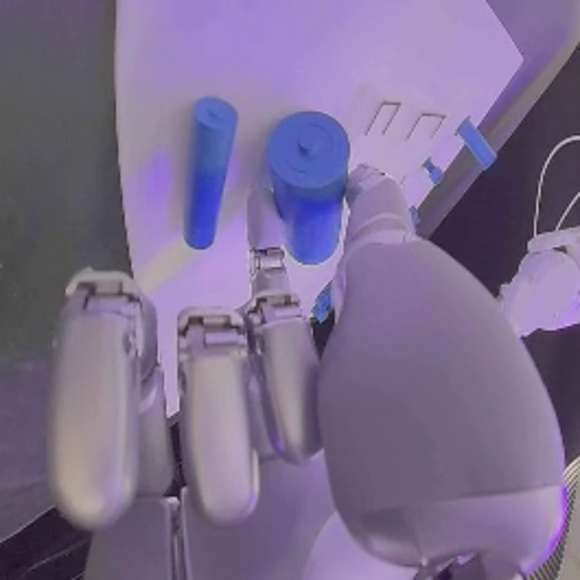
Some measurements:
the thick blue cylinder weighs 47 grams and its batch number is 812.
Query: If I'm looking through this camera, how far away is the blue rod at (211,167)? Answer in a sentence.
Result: The camera depth at the blue rod at (211,167) is 9.0 centimeters.
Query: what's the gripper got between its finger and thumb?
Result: it has a thick blue cylinder between its finger and thumb.
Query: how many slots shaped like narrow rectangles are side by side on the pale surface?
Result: two slots
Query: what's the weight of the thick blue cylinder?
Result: the thick blue cylinder weighs 47 grams.
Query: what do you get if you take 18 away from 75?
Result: fifty-seven
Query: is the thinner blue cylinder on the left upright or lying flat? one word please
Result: upright
